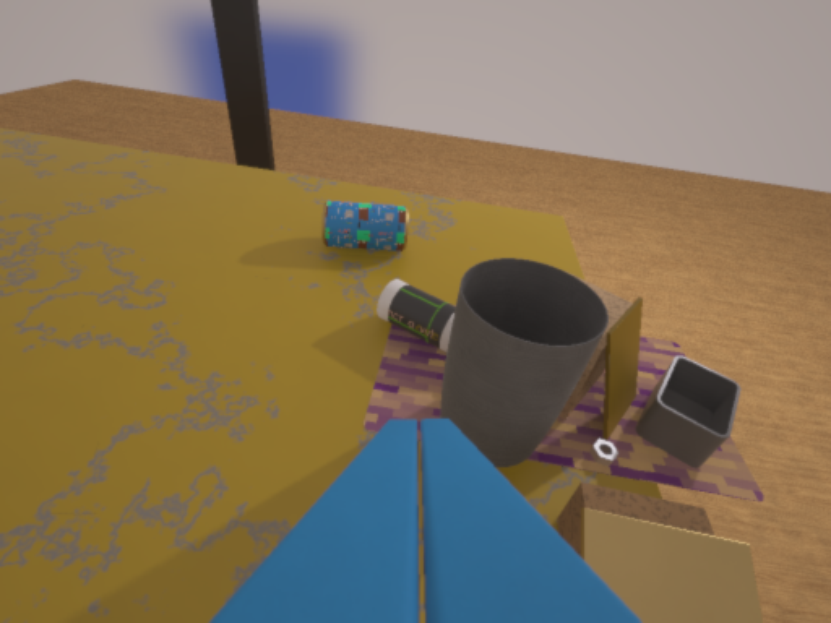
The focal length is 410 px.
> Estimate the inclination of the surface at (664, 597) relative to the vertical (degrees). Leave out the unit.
67
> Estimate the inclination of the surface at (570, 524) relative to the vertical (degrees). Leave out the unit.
0
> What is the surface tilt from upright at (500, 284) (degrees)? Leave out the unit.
0
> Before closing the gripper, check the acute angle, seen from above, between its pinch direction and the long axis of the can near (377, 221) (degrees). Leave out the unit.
3
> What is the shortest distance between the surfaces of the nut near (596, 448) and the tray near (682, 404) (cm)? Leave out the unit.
4.3
